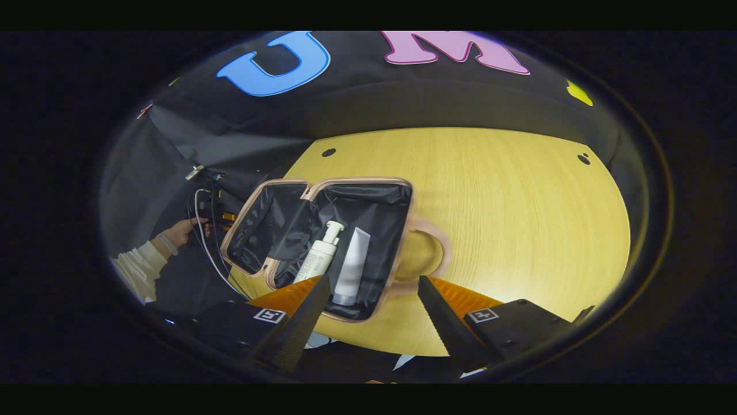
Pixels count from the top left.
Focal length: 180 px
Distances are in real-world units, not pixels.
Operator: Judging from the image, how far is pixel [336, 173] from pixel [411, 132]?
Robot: 11.2 inches or so.
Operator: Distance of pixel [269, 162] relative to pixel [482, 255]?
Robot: Straight line: 29.5 inches.
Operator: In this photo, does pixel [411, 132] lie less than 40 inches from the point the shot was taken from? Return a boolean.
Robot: true
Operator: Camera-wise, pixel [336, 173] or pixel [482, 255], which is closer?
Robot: That would be pixel [482, 255].
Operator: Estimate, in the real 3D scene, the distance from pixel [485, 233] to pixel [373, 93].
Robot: About 19.6 inches apart.
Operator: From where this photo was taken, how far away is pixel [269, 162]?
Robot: Maybe 22.2 inches.
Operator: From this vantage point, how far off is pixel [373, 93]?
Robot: Depth: 14.1 inches.
